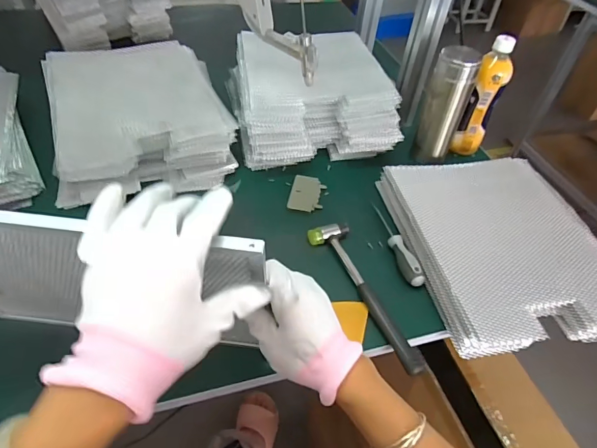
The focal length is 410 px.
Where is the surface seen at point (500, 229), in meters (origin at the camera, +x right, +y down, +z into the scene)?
(0.333, 0.009, 0.668)

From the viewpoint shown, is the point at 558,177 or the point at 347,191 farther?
the point at 558,177

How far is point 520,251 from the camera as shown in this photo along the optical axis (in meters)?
0.64

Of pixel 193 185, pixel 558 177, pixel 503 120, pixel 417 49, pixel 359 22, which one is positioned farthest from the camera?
pixel 503 120

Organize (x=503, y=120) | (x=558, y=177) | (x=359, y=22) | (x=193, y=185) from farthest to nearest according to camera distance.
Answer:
(x=503, y=120) > (x=558, y=177) > (x=359, y=22) > (x=193, y=185)

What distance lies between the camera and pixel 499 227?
67.0 cm

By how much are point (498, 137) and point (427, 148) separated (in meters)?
1.53

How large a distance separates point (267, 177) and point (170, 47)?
37.0 cm

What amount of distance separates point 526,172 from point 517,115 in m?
1.45

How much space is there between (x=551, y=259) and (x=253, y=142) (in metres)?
0.50

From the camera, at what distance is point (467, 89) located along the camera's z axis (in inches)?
26.62

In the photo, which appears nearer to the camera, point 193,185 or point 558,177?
point 193,185

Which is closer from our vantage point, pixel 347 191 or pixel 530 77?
pixel 347 191

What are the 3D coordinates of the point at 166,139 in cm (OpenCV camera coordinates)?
(-21.0, -13.4, 64.8)

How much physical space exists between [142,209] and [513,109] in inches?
82.66

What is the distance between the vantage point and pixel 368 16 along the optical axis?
3.002 feet

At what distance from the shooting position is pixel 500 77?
26.78 inches

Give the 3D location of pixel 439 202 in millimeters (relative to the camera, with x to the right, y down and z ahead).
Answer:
(241, -37, 694)

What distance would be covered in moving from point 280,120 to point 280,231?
188mm

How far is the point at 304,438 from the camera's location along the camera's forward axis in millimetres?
1105

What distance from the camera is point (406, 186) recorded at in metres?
0.70

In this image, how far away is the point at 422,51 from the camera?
0.75 meters

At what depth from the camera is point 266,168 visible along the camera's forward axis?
73.7 cm
